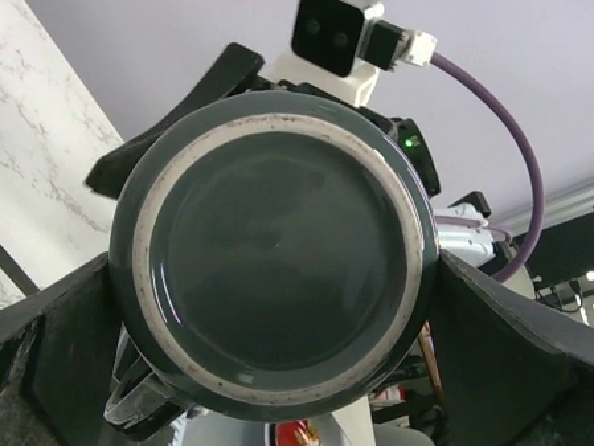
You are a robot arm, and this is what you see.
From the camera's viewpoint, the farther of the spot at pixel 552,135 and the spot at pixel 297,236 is the spot at pixel 552,135.
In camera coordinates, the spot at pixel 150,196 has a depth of 12.0 cm.
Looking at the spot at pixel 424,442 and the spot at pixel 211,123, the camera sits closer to the spot at pixel 211,123.
